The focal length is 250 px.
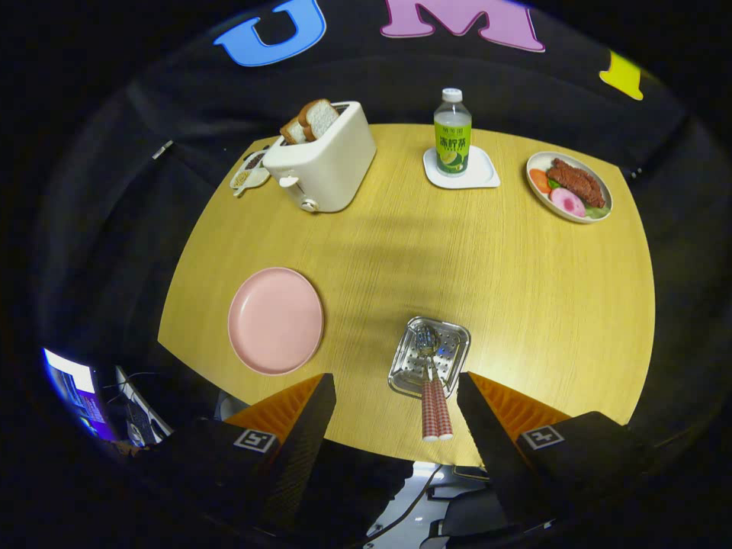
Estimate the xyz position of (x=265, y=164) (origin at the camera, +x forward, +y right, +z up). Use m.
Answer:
(0.360, -0.174, 0.211)

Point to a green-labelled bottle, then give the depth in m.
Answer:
(452, 134), 0.323 m

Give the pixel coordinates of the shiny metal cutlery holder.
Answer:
(455,333)

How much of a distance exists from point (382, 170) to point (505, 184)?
25.7cm

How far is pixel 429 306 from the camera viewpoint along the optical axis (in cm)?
36.3

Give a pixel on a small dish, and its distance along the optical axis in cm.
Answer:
(248,171), 62.3 cm

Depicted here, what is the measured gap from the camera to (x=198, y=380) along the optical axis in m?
1.051

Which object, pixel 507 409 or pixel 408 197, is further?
pixel 408 197

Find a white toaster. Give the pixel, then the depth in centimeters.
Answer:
(324, 161), 34.9 centimeters

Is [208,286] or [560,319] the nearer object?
[560,319]

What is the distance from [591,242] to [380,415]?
0.493 m

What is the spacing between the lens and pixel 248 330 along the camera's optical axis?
0.430 meters

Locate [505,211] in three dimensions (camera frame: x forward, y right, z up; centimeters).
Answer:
(38.0, 24.1, 13.2)

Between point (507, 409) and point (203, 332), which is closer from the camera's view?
point (507, 409)

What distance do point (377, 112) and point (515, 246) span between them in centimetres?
54.7

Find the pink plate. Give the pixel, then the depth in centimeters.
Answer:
(275, 320), 42.3 centimeters

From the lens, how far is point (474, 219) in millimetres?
392

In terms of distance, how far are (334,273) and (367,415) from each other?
273 millimetres

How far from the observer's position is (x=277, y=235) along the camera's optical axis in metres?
0.499

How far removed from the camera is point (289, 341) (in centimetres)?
40.0

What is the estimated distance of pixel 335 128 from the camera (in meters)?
0.349

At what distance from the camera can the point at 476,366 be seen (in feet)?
1.012
